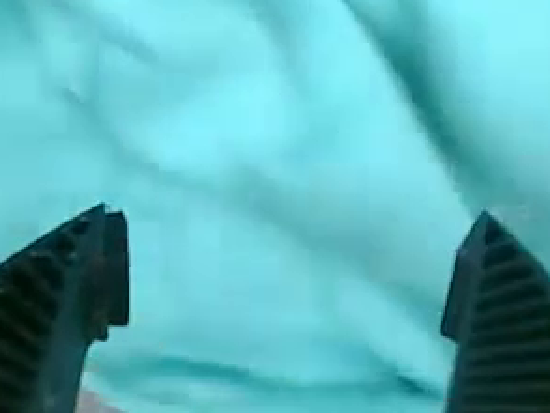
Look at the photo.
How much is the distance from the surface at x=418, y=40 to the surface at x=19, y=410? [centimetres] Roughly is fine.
Around 13 cm.
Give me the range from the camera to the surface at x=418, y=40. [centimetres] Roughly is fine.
I'd estimate 19 cm.
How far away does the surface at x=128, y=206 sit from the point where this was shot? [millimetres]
About 214 mm from the camera.
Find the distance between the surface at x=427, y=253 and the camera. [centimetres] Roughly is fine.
Looks like 23 cm.
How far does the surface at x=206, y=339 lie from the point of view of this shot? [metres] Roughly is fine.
Depth: 0.24 m.
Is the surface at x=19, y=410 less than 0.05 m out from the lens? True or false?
false
